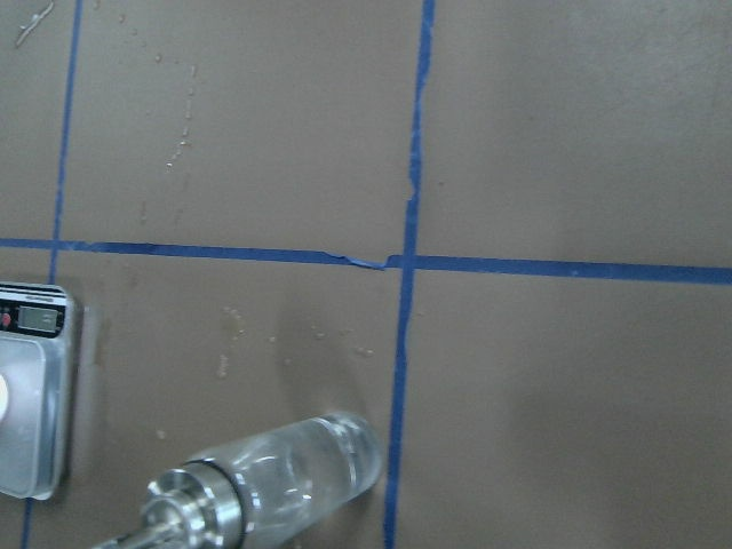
How far off is the spot at x=231, y=511 from whoever took this picture? Use a full sentence. -> The distance between the lens and the spot at x=231, y=511 is 24.7 cm.
Based on this photo, what's the distance between the spot at x=601, y=395 and the spot at x=370, y=128? Use a full sentence. -> The Euclidean distance from the spot at x=601, y=395 to the spot at x=370, y=128 measures 24.8 cm.
In terms of depth, which comes first from the camera: the spot at x=187, y=119 or the spot at x=370, y=128? Use a full sentence. -> Of the two, the spot at x=187, y=119 and the spot at x=370, y=128, the one nearest the camera is the spot at x=370, y=128.
Work out how far the spot at x=313, y=293 is from the camera's viewpoint. Use a full sentence. -> The depth of the spot at x=313, y=293 is 41.6 cm.
Need depth of the spot at x=601, y=395 from the camera. Use a full sentence. -> The spot at x=601, y=395 sits 32.5 cm from the camera.
Quick one: depth of the spot at x=233, y=252? Use a full sentence. -> From where the picture was taken, the spot at x=233, y=252 is about 45.3 cm away.
What's the depth to the spot at x=381, y=240? Use a full sentence. -> From the lens, the spot at x=381, y=240 is about 39.6 cm away.
